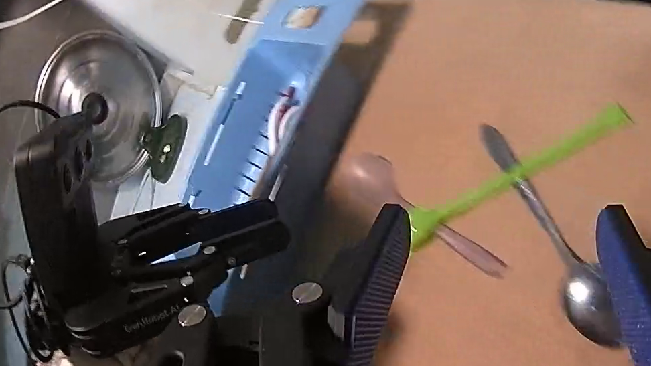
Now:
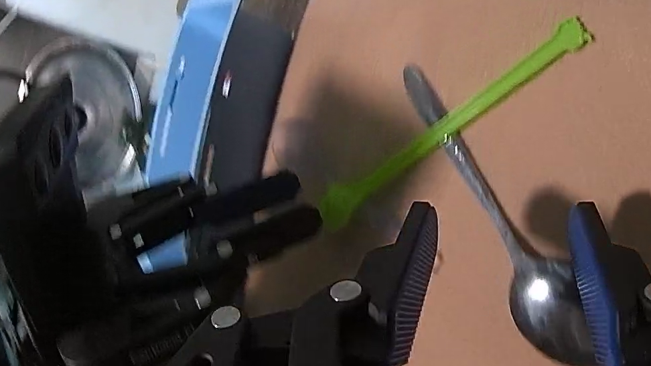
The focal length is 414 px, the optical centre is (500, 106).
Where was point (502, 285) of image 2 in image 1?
[556, 285]
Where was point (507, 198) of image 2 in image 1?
[563, 223]
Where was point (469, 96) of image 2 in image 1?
[537, 153]
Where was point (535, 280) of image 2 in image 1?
[583, 279]
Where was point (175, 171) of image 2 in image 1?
[215, 183]
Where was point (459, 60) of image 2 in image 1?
[531, 126]
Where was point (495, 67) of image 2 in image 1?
[559, 134]
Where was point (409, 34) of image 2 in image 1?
[488, 102]
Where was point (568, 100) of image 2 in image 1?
[611, 160]
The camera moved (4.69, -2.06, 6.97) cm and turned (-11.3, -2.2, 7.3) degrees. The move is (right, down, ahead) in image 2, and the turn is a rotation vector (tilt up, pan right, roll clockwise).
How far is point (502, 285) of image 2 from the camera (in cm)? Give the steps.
In image 1: (556, 285)
Lens distortion: too large to triangulate
Depth by eye ≈ 15.5 cm
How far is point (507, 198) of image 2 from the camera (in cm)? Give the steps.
In image 1: (563, 223)
Lens distortion: small
With the camera's turn undone = (563, 223) rotated by (11.3, 2.2, -7.3) degrees = (586, 130)
Disparity in x = 586 − 507 = 79 px
Pixels from centre = 586 − 500 = 86 px
Depth = (focal length × move right − pixels from centre × move ahead) / disparity = (414 × 4.69 − 86 × 6.97) / 79 = (1941.66 − 599.42) / 79 = 1342.24 / 79 = 17.0 cm
